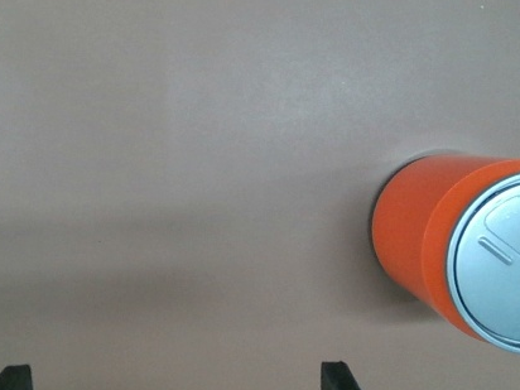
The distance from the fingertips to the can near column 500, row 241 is 36.3 cm.
